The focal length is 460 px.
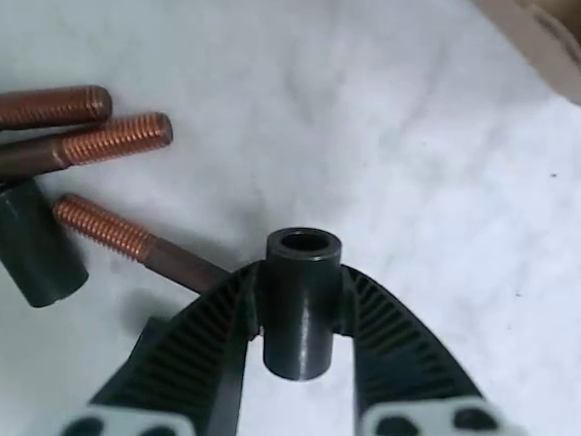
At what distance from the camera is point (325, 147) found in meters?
0.129

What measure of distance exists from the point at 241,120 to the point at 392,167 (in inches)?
1.75

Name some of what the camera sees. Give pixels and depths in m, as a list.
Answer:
- dark sleeve (302,315): 0.118 m

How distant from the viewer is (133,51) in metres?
0.123

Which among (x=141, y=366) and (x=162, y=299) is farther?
(x=162, y=299)

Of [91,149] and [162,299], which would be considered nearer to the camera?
[91,149]

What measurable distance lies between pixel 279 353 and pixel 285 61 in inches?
3.03

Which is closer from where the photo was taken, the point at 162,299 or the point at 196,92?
the point at 196,92

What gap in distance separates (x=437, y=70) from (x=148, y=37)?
0.247 feet

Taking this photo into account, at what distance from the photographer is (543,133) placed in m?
0.124

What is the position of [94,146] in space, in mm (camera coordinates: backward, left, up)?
(-125, 52, 19)

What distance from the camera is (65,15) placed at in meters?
0.121

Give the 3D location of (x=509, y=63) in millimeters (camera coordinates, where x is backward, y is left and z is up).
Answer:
(-118, -56, 40)

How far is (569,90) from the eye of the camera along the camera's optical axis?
10.1 centimetres

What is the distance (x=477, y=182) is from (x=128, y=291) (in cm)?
11.2

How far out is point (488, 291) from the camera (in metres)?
0.143

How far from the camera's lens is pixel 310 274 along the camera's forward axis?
4.49 inches

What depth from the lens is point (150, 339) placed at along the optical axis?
99mm
